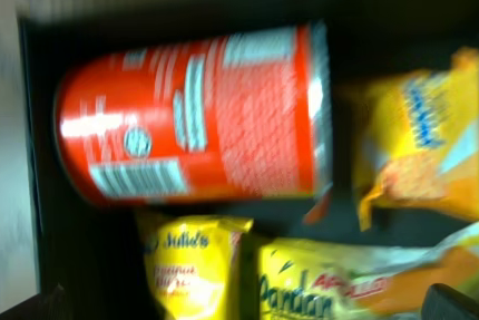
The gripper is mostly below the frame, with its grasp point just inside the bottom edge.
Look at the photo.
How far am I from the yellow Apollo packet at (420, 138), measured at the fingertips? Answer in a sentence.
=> Measured at the fingertips, my distance to the yellow Apollo packet at (420, 138) is 10.0 centimetres.
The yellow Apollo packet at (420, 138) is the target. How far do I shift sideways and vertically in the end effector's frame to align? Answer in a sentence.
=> To line the gripper up with the yellow Apollo packet at (420, 138) in its own frame, it should move 7.1 centimetres right and 2.7 centimetres up.
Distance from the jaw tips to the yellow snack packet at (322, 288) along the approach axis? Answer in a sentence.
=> Projected onto the approach axis, the distance from the fingertips to the yellow snack packet at (322, 288) comes to 4.7 centimetres.
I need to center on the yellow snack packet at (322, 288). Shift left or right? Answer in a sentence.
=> In this image, the yellow snack packet at (322, 288) sits on the gripper's right.
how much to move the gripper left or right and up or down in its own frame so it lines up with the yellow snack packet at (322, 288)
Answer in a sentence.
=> The alignment correction needed for the yellow snack packet at (322, 288) in the gripper's frame is 3.4 centimetres right and 3.2 centimetres down.
